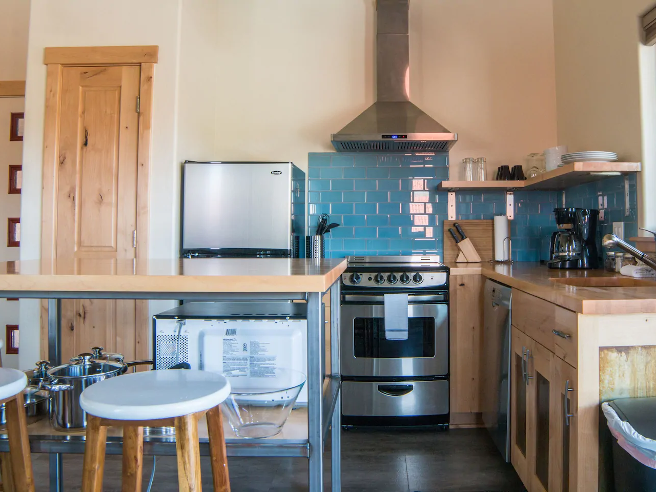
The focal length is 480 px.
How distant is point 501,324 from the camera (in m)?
2.33

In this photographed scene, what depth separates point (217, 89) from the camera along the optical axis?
11.5ft

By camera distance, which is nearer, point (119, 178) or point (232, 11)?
point (119, 178)

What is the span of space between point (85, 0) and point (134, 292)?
2.41 meters

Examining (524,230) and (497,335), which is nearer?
(497,335)

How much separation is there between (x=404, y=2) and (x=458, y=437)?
2.85m

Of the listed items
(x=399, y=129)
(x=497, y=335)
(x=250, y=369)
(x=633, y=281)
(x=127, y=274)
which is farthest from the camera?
(x=399, y=129)

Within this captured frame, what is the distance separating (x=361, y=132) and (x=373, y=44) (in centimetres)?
81

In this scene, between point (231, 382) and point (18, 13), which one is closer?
point (231, 382)

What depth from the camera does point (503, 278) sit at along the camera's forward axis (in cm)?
230

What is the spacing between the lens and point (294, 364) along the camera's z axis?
1495mm

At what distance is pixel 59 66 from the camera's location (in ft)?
9.29

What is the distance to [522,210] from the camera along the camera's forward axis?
131 inches

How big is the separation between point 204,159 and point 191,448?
8.16ft

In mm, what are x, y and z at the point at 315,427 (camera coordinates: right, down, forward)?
(-32, 470, 1252)

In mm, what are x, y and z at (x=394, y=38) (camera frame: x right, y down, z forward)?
(469, -1449, 3374)

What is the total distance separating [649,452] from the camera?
1149 mm

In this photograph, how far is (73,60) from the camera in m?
2.82

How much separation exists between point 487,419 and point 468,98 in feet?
7.05

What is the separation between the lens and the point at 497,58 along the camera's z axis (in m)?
3.42

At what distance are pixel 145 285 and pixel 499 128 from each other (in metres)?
2.90

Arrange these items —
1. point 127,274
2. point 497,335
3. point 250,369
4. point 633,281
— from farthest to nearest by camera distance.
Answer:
point 497,335 → point 633,281 → point 250,369 → point 127,274

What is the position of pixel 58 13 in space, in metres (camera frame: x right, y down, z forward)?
(-1.57, -1.36, 2.84)
